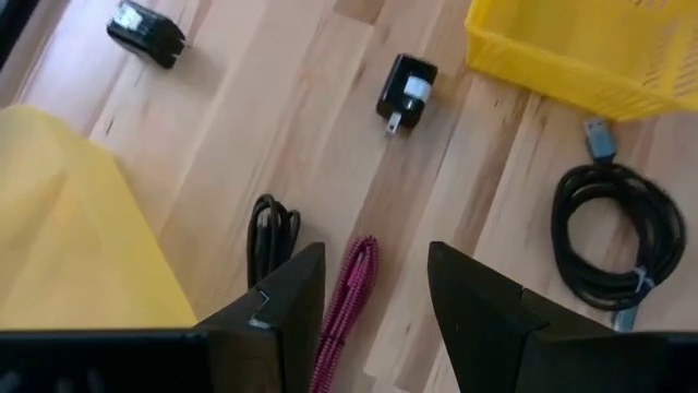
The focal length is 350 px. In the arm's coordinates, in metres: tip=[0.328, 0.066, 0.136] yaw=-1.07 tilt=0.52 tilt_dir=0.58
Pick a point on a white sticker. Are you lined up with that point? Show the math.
White sticker: at (418, 88)
Where the gripper would land: (376, 260)
Error right in the image ≈ 0.030 m
Error up in the image ≈ 0.118 m
Image right, in the arm's axes = (cos(yaw), sin(yaw)) = (cos(-1.07), sin(-1.07)) = (0.480, -0.877)
Image up, in the arm's axes = (-sin(yaw), cos(yaw)) = (0.877, 0.480)
Move = error right × image right + error up × image up = 0.030 × (0.480, -0.877) + 0.118 × (0.877, 0.480) = (0.118, 0.030) m
Goal = tip + move = (0.328, 0.066) + (0.118, 0.030) = (0.446, 0.096) m
Distance to move = √(0.118² + 0.030²) = 0.122 m
Lined up (within 0.02 m)? 0.122 ≥ 0.02, so no
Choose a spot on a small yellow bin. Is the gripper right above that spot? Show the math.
Small yellow bin: at (602, 54)
Where the gripper would land: (376, 260)
Error right in the image ≈ 0.182 m
Error up in the image ≈ 0.160 m
Image right, in the arm's axes = (cos(yaw), sin(yaw)) = (cos(-1.07), sin(-1.07)) = (0.480, -0.877)
Image up, in the arm's axes = (-sin(yaw), cos(yaw)) = (0.877, 0.480)
Move = error right × image right + error up × image up = 0.182 × (0.480, -0.877) + 0.160 × (0.877, 0.480) = (0.228, -0.083) m
Goal = tip + move = (0.328, 0.066) + (0.228, -0.083) = (0.556, -0.017) m
Distance to move = √(0.228² + (-0.083)²) = 0.243 m
Lined up (within 0.02 m)? 0.243 ≥ 0.02, so no
